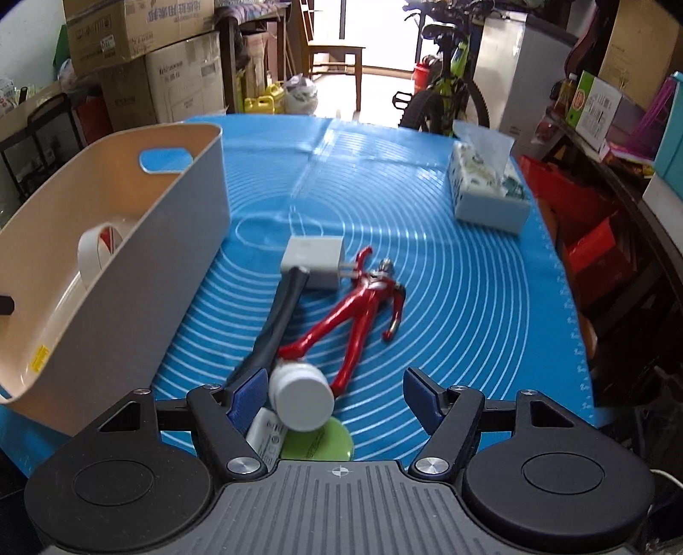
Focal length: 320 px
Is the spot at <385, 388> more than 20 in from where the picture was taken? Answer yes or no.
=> no
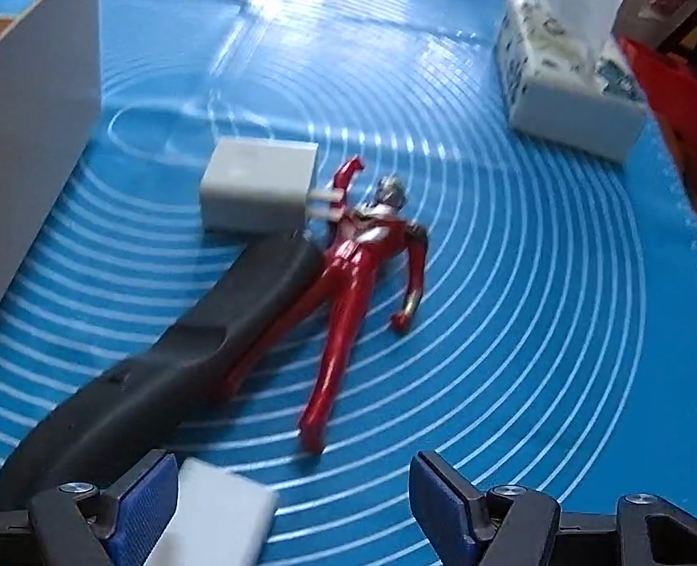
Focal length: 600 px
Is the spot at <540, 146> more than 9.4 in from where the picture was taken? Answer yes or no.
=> yes
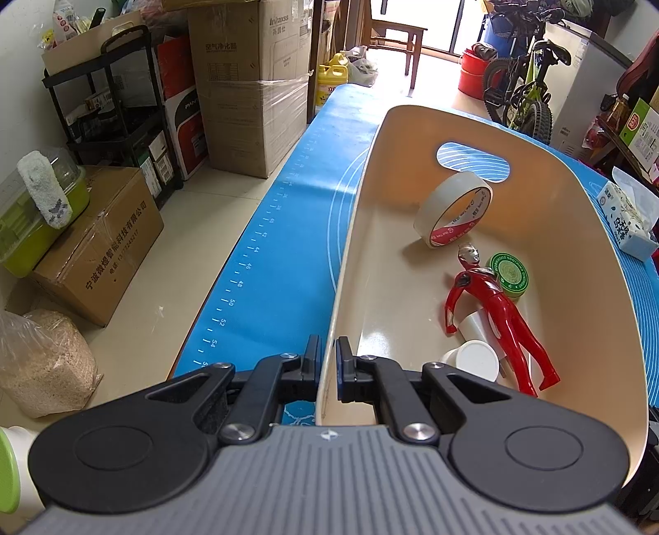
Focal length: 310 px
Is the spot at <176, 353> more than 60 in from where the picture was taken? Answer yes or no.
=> no
